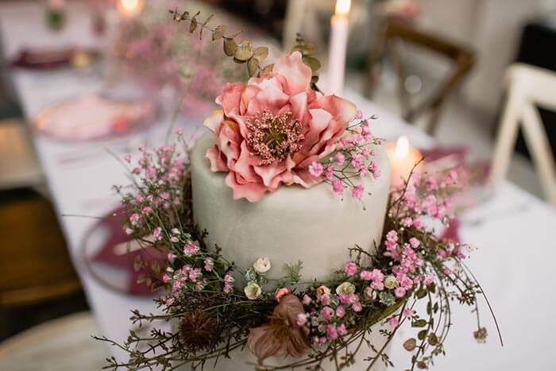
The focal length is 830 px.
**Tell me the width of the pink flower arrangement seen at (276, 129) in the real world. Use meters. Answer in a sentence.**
The span of the pink flower arrangement seen at (276, 129) from edge to edge is 0.116 m.

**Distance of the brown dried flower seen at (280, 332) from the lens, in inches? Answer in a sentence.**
The brown dried flower seen at (280, 332) lies at roughly 25.5 in from the camera.

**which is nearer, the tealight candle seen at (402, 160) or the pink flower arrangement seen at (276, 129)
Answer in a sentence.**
Weighing the tealight candle seen at (402, 160) against the pink flower arrangement seen at (276, 129) for camera distance, the nearer is the pink flower arrangement.

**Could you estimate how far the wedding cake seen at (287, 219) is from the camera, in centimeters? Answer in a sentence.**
Relative to the camera, the wedding cake seen at (287, 219) sits at a depth of 66.0 cm.

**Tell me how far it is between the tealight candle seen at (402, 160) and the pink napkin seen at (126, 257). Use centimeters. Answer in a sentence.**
Going straight from the tealight candle seen at (402, 160) to the pink napkin seen at (126, 257) covers 33.1 cm.

